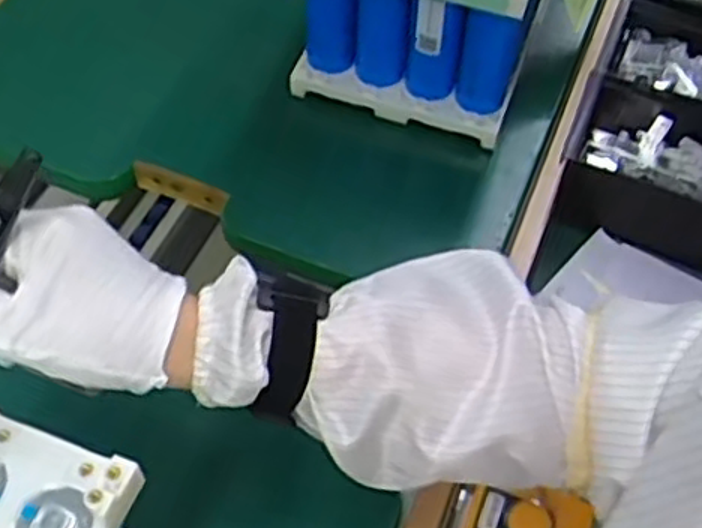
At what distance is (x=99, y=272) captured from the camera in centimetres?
38.1

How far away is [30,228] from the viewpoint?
1.216 ft

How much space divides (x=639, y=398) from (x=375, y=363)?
0.392 ft

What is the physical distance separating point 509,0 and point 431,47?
0.281 feet

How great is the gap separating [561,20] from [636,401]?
1.416ft

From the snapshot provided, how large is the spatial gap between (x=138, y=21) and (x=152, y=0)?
2.1 cm

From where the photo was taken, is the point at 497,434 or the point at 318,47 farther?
the point at 318,47

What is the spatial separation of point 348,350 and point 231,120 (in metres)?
0.37

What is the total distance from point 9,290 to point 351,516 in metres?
0.24

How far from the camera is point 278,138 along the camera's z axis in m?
0.71

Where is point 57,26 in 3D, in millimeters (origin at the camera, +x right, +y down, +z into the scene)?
(-238, -193, 706)

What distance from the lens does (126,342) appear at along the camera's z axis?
0.38m

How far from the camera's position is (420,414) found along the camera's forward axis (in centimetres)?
41.0

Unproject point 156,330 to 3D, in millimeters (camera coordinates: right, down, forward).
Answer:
(-86, 30, 391)

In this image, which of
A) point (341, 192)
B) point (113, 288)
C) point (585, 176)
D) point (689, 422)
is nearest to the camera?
point (689, 422)

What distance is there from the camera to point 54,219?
377 millimetres

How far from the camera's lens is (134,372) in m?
0.39

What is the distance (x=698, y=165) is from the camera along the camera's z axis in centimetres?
68.9

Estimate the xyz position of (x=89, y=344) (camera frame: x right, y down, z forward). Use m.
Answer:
(-0.111, 0.034, 0.375)

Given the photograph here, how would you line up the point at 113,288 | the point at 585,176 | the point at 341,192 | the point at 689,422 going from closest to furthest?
1. the point at 689,422
2. the point at 113,288
3. the point at 585,176
4. the point at 341,192

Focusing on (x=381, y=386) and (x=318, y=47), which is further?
(x=318, y=47)

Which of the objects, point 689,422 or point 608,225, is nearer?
point 689,422

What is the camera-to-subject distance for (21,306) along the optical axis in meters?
0.36
